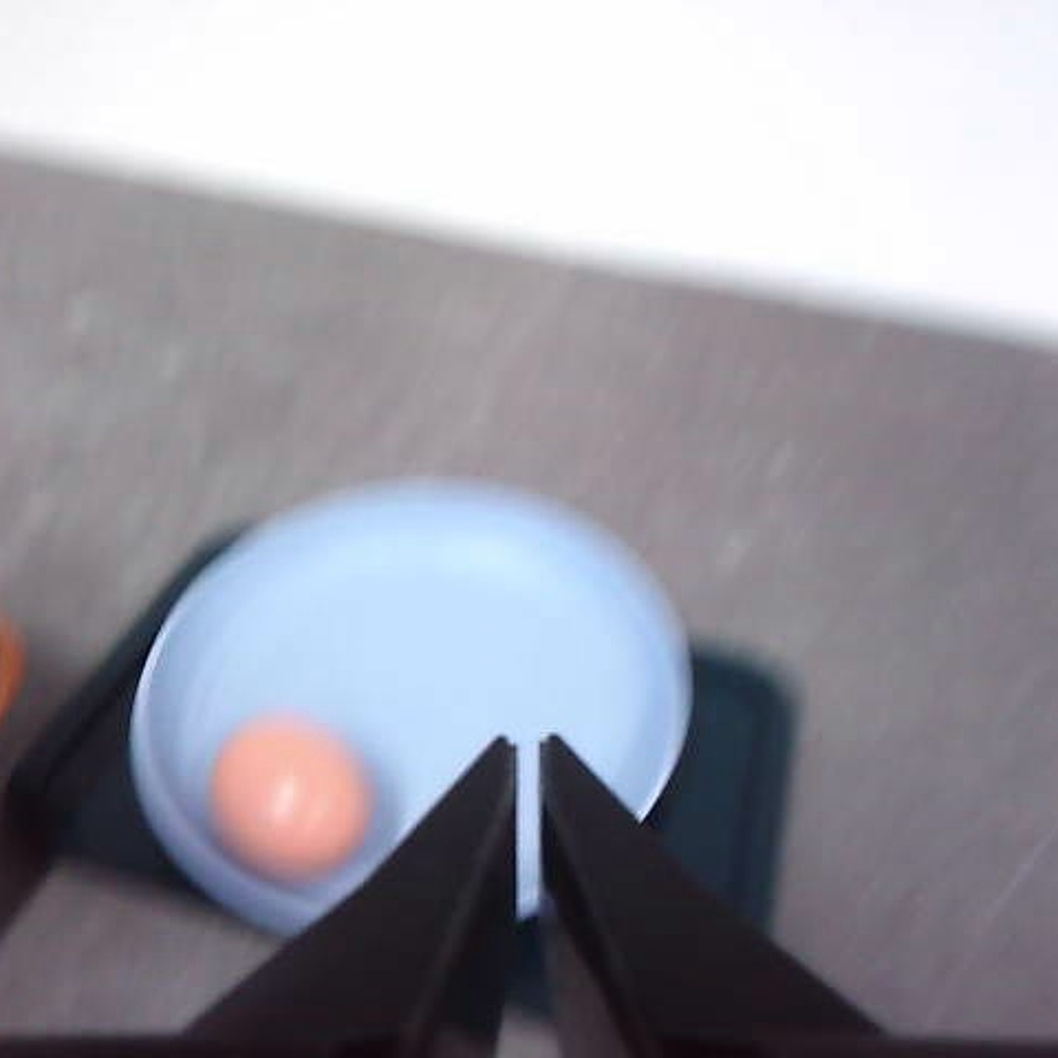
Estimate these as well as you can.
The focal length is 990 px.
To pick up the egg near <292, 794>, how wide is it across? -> 51 mm
